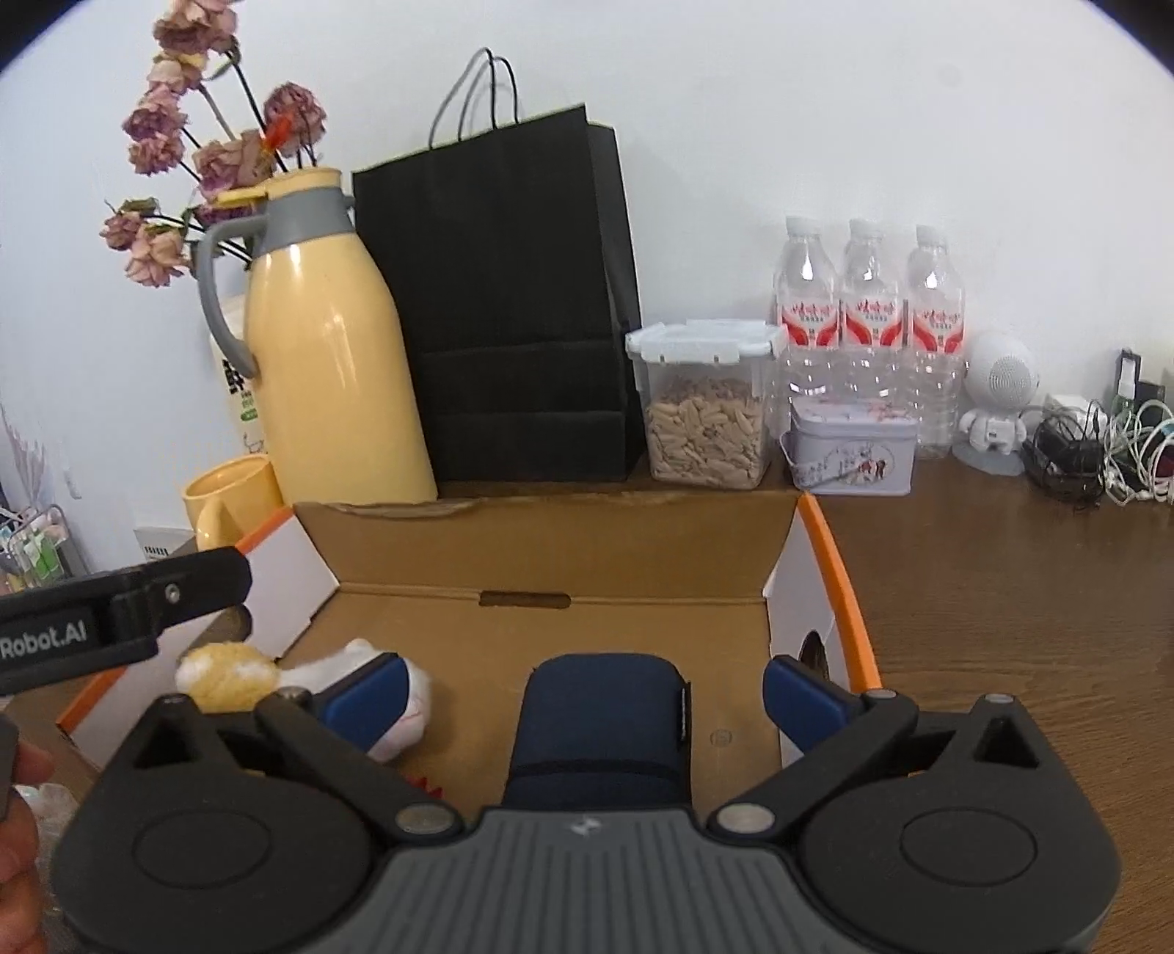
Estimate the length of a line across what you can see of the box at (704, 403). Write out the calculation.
Actual span ≈ 10.9 cm
Edges: (642, 402), (776, 405)
Span in the image = sqrt((776 - 642)^2 + (405 - 402)^2) = 134 px
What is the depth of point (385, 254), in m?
0.448
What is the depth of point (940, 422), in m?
0.435
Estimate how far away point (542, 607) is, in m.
0.322
